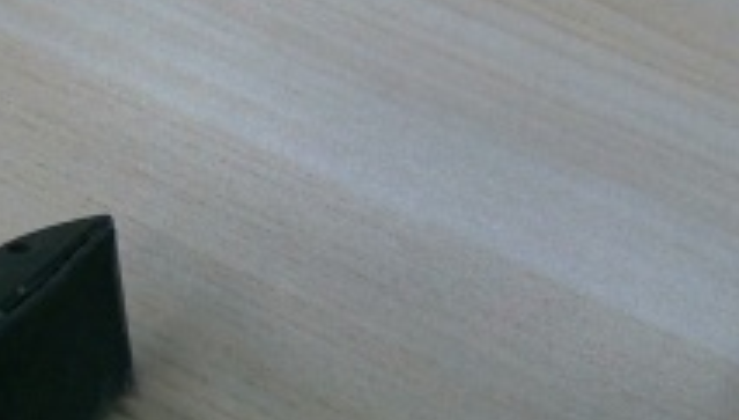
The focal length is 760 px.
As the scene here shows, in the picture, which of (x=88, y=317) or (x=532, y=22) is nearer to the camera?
(x=88, y=317)

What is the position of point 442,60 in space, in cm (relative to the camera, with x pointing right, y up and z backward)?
(1.2, 2.5, -12.3)

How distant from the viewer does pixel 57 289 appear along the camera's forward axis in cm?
7.5

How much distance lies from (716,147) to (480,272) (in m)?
0.04

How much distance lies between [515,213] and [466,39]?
0.03 m

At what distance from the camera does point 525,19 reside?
125mm

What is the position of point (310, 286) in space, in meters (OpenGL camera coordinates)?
(-0.008, -0.011, -0.108)

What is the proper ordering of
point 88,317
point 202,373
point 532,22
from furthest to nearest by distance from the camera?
point 532,22, point 202,373, point 88,317

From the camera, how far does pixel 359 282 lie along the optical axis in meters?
0.11

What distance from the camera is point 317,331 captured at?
0.10m

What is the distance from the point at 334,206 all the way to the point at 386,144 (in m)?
0.01

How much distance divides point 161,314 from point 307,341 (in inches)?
0.83

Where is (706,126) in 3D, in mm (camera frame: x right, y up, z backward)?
(53, 13, -115)

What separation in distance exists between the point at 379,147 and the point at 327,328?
0.096 ft

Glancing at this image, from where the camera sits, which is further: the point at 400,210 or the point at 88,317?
the point at 400,210

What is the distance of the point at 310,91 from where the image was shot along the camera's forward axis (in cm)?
12.2

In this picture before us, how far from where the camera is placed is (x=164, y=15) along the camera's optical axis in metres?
0.13

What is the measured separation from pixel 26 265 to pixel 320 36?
0.218ft

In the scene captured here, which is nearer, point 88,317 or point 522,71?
point 88,317

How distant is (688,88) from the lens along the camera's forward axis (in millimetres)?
118

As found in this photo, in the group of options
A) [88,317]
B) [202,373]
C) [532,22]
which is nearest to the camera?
[88,317]

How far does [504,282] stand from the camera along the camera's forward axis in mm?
106

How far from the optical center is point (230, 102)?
122 mm
